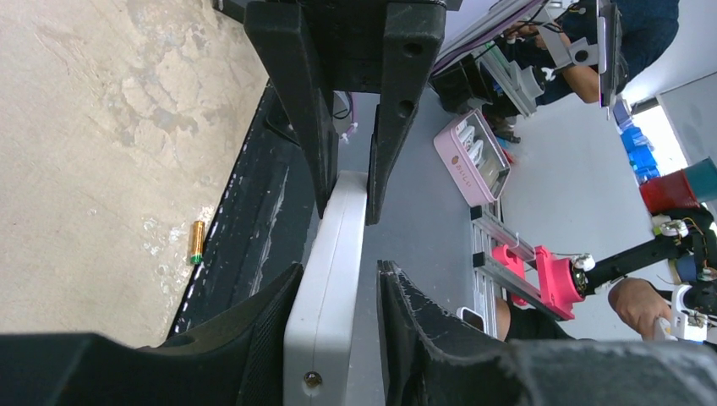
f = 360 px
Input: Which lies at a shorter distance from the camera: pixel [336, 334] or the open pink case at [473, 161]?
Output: pixel [336, 334]
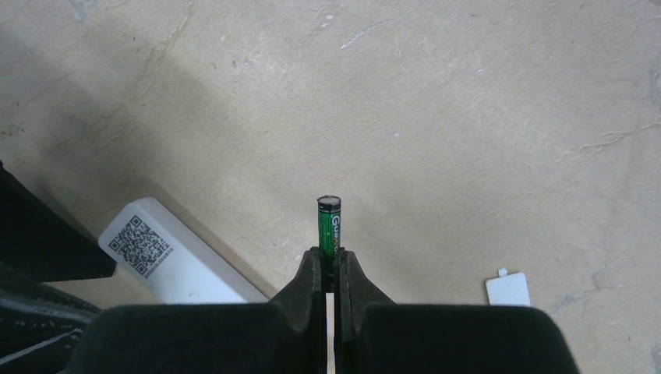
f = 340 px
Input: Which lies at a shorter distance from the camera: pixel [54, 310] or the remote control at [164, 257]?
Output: pixel [54, 310]
